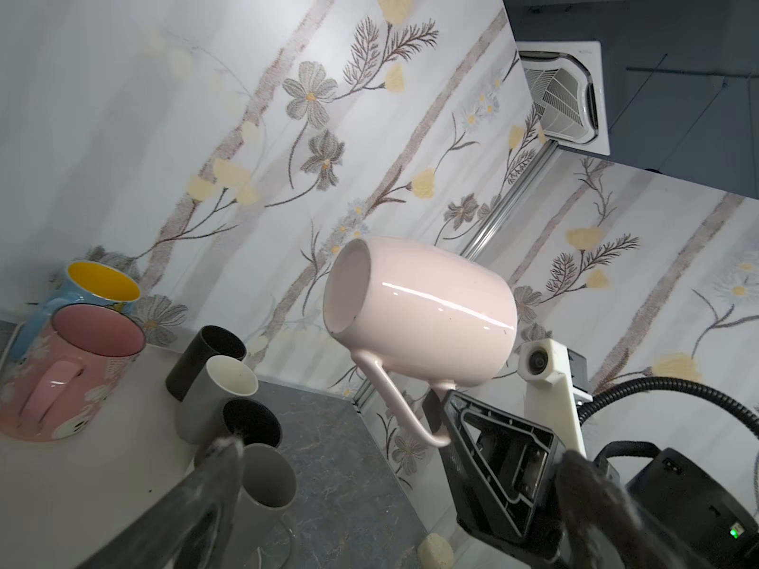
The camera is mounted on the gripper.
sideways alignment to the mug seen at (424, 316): right by 0.015 metres
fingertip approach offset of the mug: 0.077 metres
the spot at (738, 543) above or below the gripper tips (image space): below
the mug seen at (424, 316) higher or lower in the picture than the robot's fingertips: higher
